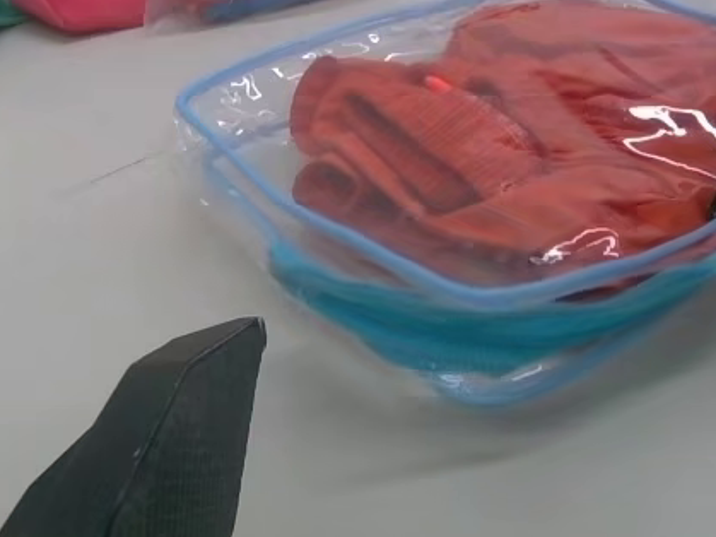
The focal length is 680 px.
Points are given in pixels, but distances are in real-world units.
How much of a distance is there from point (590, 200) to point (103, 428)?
0.518 feet

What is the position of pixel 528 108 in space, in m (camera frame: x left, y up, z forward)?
(-0.060, 0.057, 0.236)

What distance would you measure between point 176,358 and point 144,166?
0.288 meters

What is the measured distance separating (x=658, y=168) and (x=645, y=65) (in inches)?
2.37

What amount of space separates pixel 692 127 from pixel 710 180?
26 mm

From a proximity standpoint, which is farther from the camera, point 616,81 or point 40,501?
point 616,81

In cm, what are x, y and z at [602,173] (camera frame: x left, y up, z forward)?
(-7.4, 2.9, 19.8)

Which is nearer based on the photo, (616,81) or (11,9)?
(616,81)

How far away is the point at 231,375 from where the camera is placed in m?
0.088

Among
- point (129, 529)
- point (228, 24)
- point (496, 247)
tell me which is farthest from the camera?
point (228, 24)

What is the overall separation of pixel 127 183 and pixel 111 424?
0.948ft

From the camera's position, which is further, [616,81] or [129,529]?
[616,81]

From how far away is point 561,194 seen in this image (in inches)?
7.72

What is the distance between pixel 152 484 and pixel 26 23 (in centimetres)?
58.4

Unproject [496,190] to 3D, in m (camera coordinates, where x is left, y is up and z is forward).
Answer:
(-0.043, 0.024, 0.205)

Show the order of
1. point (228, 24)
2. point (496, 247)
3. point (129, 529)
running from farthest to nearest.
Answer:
1. point (228, 24)
2. point (496, 247)
3. point (129, 529)

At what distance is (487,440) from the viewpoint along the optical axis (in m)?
0.177

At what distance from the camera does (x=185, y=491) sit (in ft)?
0.233

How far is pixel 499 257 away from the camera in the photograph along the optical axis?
189 mm

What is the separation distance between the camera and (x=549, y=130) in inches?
8.84

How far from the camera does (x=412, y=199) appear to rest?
215 millimetres

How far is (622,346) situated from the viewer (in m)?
0.188

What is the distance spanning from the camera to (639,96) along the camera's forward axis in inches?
9.06
